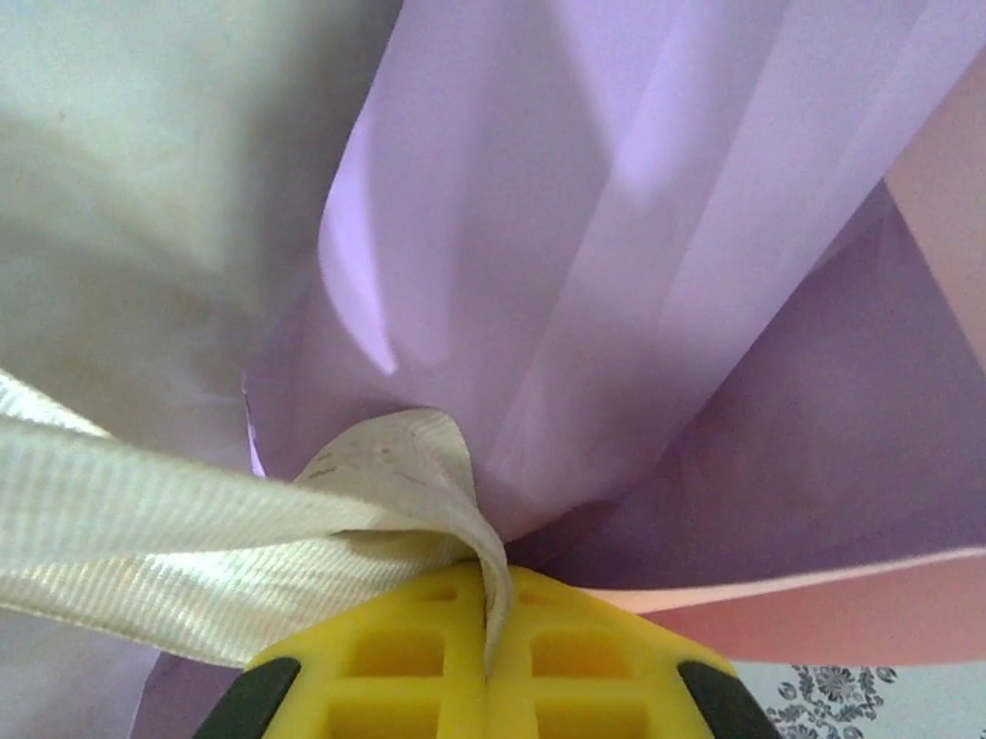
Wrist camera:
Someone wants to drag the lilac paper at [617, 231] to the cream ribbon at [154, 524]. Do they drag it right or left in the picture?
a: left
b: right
a: left
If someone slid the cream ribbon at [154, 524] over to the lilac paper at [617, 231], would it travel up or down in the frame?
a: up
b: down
a: up
